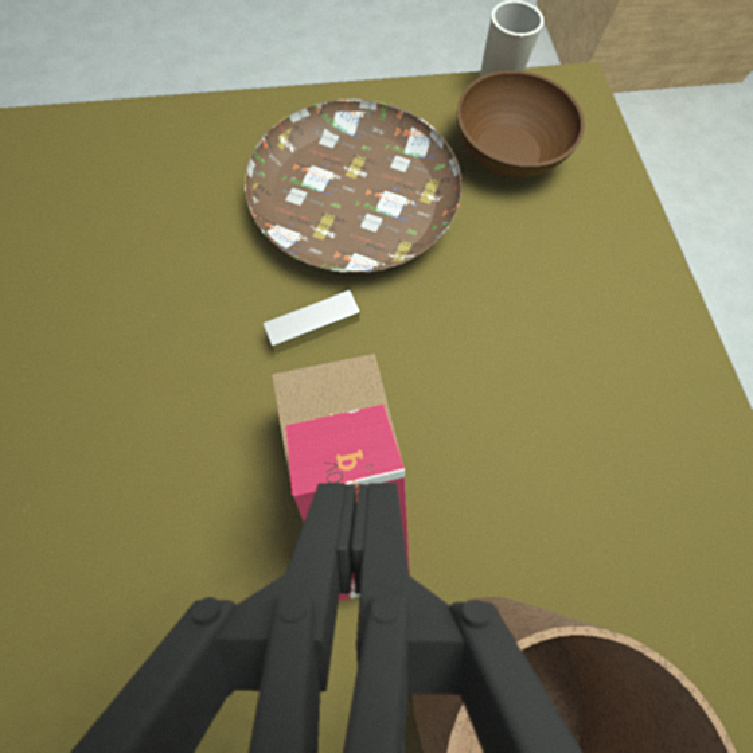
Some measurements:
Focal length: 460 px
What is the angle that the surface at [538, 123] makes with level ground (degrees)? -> 45°
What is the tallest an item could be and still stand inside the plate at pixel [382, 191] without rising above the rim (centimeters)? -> 2.4 centimetres
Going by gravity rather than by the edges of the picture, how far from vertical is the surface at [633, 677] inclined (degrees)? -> 1°
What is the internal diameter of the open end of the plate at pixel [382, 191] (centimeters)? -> 21.8 centimetres
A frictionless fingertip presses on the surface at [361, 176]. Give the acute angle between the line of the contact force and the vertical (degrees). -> 0°
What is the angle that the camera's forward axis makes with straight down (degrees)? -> 20°
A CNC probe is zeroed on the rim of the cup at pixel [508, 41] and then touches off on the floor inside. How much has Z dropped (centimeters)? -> 7.7 centimetres
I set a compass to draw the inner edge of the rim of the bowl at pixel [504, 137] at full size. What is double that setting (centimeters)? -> 12.7 centimetres
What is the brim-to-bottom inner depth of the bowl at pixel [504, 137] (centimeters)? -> 4.2 centimetres
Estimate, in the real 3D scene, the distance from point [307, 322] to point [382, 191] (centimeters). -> 17.9 centimetres
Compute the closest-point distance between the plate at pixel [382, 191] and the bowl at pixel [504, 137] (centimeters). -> 1.5 centimetres
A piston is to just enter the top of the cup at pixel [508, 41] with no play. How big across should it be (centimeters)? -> 5.0 centimetres
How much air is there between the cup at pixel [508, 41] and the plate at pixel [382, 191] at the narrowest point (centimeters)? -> 10.6 centimetres
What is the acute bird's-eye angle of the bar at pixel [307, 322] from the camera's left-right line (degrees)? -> 25°
